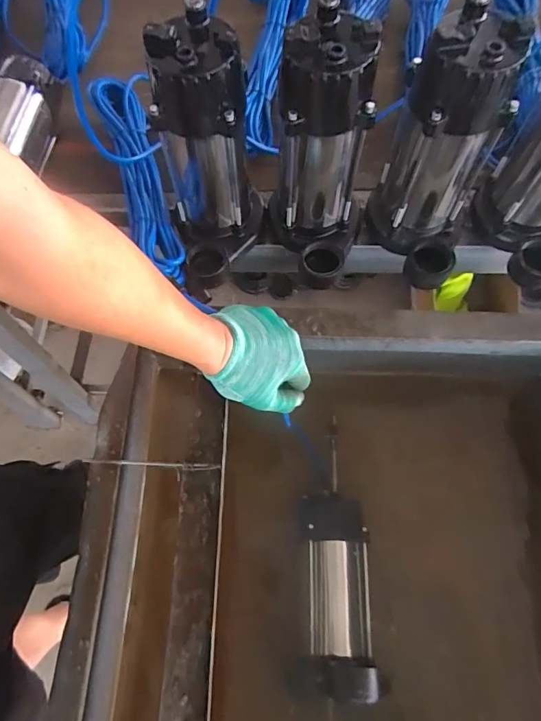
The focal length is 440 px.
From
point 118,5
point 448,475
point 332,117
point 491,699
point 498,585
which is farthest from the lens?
point 118,5

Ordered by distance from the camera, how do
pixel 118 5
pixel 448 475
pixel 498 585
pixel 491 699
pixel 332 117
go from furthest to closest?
pixel 118 5 → pixel 448 475 → pixel 498 585 → pixel 491 699 → pixel 332 117

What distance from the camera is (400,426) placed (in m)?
0.642

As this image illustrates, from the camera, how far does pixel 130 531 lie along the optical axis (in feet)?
1.682

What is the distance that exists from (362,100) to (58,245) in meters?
0.330

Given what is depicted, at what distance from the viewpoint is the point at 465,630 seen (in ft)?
1.735

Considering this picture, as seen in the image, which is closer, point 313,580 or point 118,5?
point 313,580

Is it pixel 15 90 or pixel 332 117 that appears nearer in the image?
pixel 332 117

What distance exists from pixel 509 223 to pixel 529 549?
1.345 ft

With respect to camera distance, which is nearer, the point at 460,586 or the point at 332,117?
the point at 332,117

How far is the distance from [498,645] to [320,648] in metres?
0.213

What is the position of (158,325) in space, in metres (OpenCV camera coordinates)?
(-0.091, -0.027, 0.356)

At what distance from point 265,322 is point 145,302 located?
161 mm

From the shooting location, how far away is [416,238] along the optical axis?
0.578m

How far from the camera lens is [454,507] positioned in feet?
1.959

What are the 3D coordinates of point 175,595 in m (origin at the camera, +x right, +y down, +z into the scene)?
(-0.098, 0.243, 0.430)

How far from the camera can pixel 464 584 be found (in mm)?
556

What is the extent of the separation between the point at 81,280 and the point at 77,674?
0.375 m

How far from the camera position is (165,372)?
0.659m

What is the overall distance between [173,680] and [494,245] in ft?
2.055

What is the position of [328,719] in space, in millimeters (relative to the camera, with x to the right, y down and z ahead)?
(63, 397, 457)

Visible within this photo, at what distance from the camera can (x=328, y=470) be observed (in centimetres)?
62.9

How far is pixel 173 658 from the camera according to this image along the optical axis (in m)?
0.400
